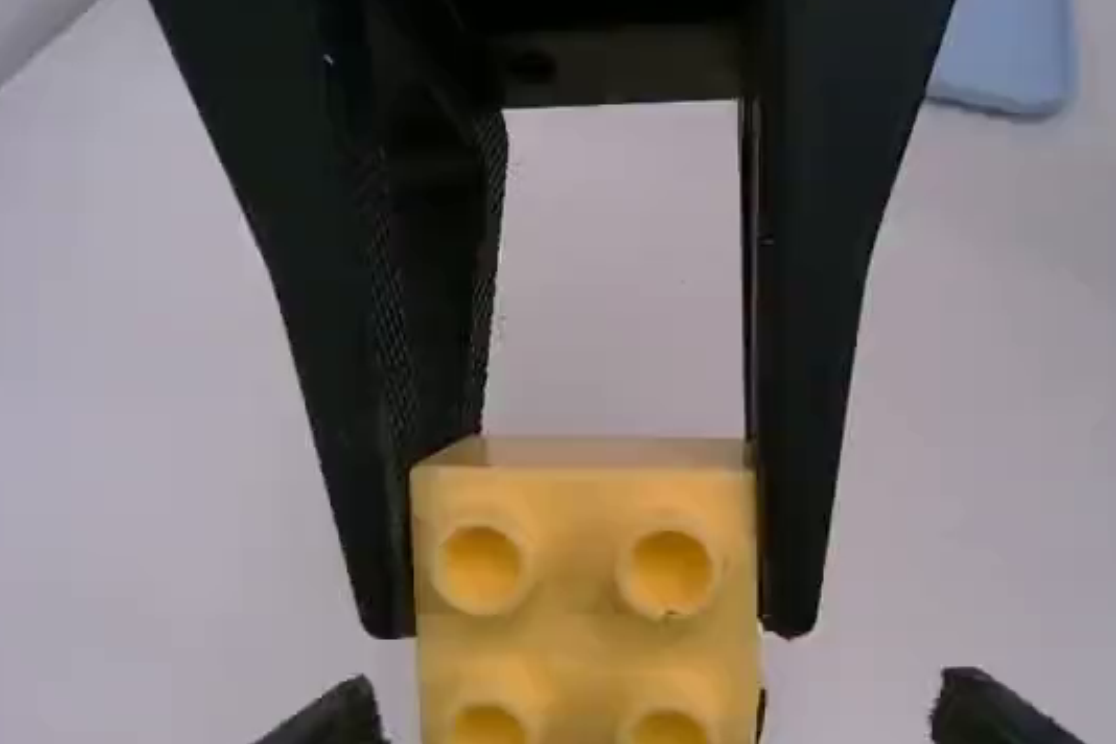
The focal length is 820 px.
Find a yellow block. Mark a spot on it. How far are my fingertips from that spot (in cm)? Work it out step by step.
Where the fingertips would meet: pixel (661, 717), depth ≈ 9.5 cm
Yellow block: pixel (590, 632), depth ≈ 7.1 cm
Forward = object depth − fingertip depth = 7.1 − 9.5 = -2.4 cm
Right of the fingertips ≈ -0.6 cm
Down from the fingertips ≈ -1.6 cm
Distance = √(forward² + right² + down²) = √((-2.4)² + (-0.6)² + (-1.6)²) = 2.9 cm
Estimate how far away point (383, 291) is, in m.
0.071
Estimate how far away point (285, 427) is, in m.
0.308
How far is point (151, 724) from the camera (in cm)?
24.7
